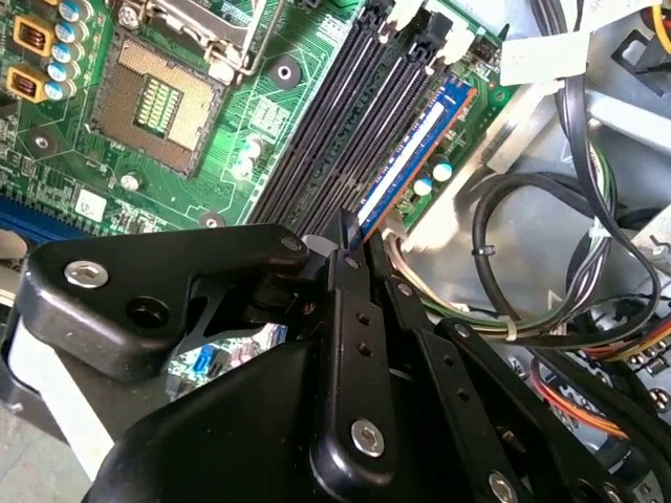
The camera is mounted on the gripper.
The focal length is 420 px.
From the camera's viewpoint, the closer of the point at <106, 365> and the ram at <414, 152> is the point at <106, 365>.
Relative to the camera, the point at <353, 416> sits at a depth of 65mm.
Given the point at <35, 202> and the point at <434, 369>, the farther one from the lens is the point at <35, 202>.
